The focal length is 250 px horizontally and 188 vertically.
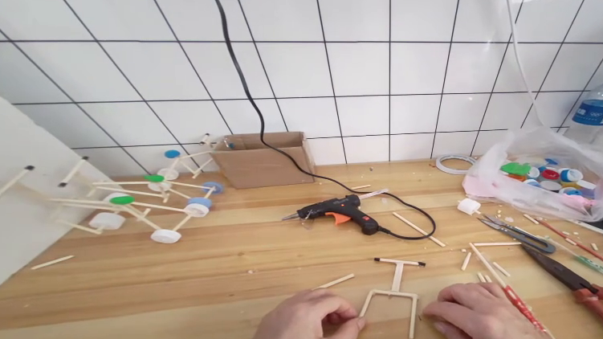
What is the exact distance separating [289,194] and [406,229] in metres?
0.251

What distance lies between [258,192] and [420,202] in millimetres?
310

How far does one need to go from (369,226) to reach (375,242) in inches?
1.27

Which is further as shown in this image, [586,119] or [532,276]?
[586,119]

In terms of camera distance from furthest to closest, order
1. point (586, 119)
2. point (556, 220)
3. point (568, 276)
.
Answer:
point (586, 119), point (556, 220), point (568, 276)

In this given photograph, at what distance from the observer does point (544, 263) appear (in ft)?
0.713

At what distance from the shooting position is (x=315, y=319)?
0.204 m

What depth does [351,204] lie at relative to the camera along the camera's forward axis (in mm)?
405

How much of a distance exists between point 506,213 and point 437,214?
11.6 centimetres

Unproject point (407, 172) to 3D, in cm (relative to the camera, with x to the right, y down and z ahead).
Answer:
(21.2, 0.3, 49.8)

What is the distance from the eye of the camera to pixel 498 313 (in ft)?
0.505

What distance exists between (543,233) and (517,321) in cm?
21.4

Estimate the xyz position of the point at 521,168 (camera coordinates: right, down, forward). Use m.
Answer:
(0.405, -0.013, 0.380)

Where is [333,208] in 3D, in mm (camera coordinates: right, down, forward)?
(47, 81, 401)

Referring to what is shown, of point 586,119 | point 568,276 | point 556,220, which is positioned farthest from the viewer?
point 586,119

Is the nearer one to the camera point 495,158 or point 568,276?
point 568,276

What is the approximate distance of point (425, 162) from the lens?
1.710 feet

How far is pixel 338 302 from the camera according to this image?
228 millimetres

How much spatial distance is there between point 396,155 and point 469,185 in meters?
0.200

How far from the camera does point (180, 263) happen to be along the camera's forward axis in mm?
384

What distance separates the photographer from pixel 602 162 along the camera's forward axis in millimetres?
259

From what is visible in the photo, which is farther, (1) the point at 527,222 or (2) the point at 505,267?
(1) the point at 527,222

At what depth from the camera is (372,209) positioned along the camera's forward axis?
40.5cm
